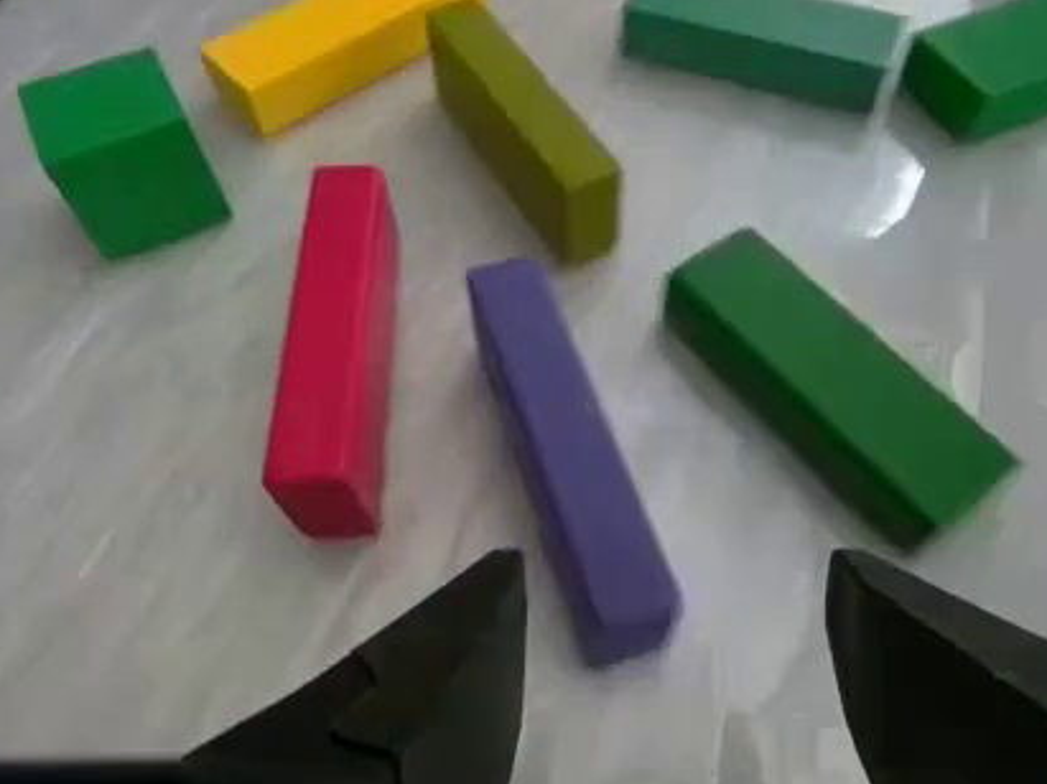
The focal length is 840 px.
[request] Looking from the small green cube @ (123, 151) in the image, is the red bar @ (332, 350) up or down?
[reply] down
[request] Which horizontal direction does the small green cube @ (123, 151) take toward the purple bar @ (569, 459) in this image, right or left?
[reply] right
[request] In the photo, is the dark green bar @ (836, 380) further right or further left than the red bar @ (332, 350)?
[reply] right
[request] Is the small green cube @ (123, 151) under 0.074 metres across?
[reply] Yep.
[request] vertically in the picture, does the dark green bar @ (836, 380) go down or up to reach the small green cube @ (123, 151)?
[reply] up
